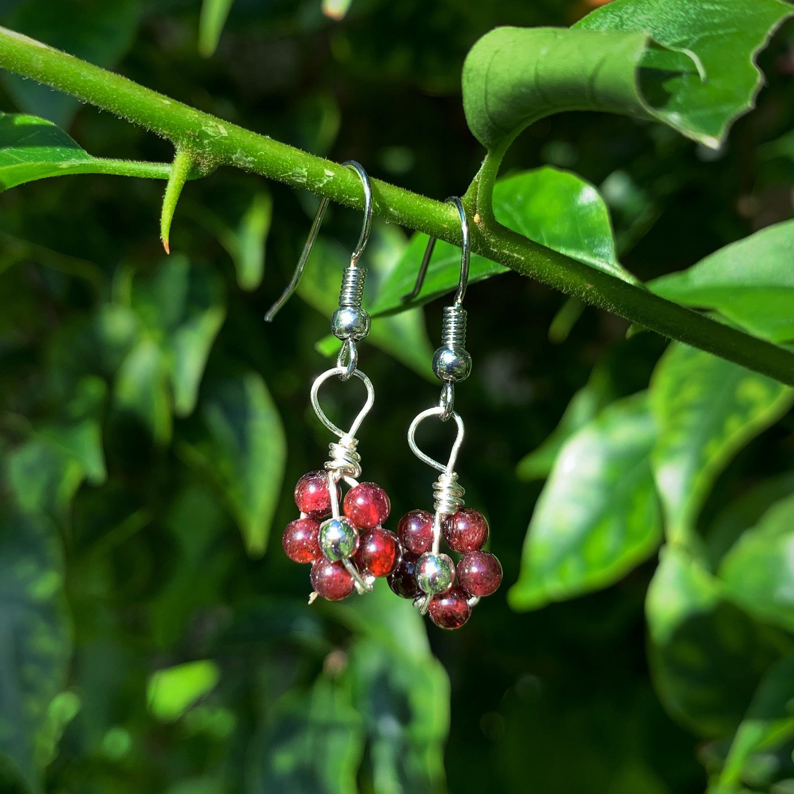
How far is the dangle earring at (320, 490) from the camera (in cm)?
16.6
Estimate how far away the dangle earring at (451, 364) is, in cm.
16.6
